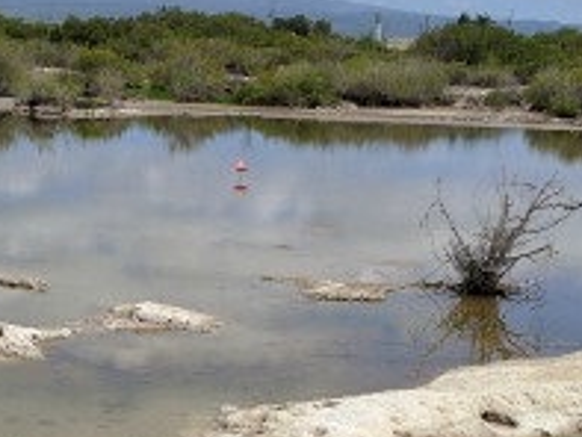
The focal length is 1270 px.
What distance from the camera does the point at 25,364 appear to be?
1447 cm

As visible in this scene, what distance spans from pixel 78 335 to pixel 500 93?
49.5m

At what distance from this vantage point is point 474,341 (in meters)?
18.1

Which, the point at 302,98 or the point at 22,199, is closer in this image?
the point at 22,199

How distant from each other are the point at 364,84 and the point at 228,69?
11324 mm

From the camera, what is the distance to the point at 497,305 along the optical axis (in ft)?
67.0

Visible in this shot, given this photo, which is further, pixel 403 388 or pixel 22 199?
pixel 22 199

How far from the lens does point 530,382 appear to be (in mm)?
14881

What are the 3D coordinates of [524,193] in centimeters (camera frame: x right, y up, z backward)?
(576, 60, -3309)

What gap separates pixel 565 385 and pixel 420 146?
32.0m

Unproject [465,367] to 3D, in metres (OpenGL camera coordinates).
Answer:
(2.14, -1.87, -16.26)

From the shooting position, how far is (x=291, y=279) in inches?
829

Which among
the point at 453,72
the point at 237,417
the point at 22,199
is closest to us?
the point at 237,417

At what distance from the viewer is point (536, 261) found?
80.6ft

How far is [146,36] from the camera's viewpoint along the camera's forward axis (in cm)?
7783

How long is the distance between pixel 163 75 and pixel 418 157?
25.8m

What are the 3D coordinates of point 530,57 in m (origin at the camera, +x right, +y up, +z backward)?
(13.16, 8.93, -74.31)

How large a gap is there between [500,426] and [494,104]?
49.9m

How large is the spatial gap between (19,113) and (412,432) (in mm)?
42518

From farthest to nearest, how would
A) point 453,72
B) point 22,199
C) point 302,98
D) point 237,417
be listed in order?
1. point 453,72
2. point 302,98
3. point 22,199
4. point 237,417

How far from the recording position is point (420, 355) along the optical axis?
55.1ft

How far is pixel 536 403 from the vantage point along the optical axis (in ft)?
45.7
